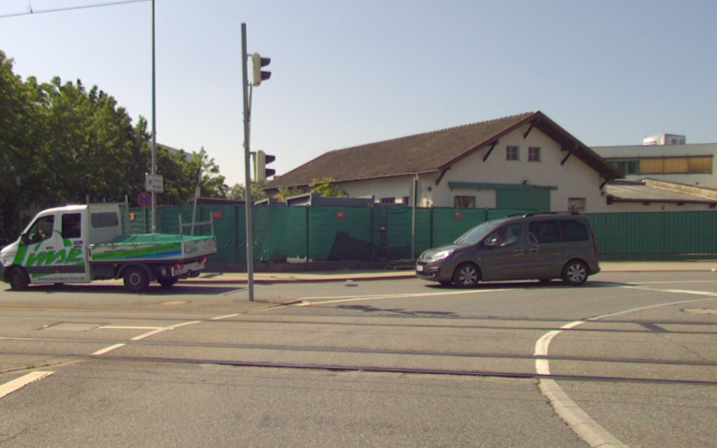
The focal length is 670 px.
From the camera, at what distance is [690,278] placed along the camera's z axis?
20.4m

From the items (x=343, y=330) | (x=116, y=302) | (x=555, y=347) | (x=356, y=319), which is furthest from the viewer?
(x=116, y=302)

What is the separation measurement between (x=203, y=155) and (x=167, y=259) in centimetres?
5897

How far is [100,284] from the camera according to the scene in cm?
1631

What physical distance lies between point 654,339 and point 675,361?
139cm

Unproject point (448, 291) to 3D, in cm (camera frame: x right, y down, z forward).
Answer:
(209, 158, 1666)

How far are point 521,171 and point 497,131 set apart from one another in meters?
2.76

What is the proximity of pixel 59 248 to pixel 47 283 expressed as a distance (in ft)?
3.33

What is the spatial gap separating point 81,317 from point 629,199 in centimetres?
4431

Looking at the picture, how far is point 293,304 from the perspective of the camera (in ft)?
42.9

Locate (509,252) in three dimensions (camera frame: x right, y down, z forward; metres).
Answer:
(3.64, 0.68, 17.38)

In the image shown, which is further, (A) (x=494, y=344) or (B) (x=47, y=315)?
(B) (x=47, y=315)

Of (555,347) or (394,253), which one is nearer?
(555,347)

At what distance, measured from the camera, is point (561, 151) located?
40.8m

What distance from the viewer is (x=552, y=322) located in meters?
11.0

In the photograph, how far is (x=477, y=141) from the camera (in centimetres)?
3743

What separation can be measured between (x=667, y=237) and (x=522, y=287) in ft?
38.6

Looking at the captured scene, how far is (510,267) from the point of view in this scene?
1731cm

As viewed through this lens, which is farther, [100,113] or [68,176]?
[100,113]

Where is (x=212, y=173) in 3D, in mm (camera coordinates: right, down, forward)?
(-16245, -5467, 72471)

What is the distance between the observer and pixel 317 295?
15687 millimetres

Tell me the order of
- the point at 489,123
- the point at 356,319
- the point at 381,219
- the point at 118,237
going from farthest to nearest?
the point at 489,123 → the point at 381,219 → the point at 118,237 → the point at 356,319

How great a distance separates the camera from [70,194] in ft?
138
